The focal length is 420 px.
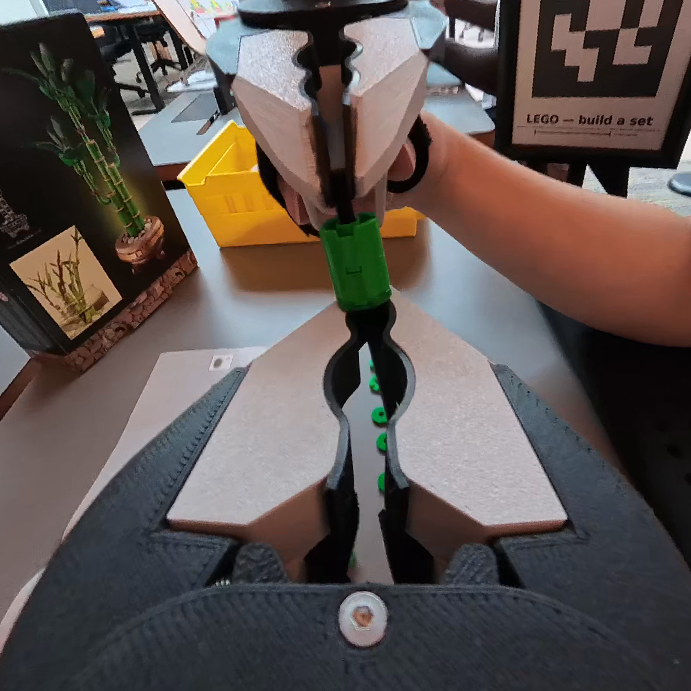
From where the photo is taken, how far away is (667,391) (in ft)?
0.968

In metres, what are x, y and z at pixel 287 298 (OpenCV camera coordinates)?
(-0.061, -0.053, 0.474)

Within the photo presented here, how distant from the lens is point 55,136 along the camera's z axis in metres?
0.368

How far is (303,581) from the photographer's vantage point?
10.35 inches

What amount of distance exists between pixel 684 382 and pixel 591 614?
0.330 m

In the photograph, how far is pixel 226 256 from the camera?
55.9cm

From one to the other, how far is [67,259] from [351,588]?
1.429 feet

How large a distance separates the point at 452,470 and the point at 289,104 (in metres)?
0.099

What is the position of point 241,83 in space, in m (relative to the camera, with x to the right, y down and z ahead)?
(-0.031, -0.080, 0.127)

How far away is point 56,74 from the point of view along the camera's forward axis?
0.359 metres

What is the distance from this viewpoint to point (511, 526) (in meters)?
0.063

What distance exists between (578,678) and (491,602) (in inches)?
0.42

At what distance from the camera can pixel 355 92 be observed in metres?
0.108

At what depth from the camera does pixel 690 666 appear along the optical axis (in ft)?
0.158

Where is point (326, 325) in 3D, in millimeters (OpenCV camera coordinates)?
(-4, -5, 111)

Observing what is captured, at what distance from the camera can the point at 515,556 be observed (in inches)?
2.36
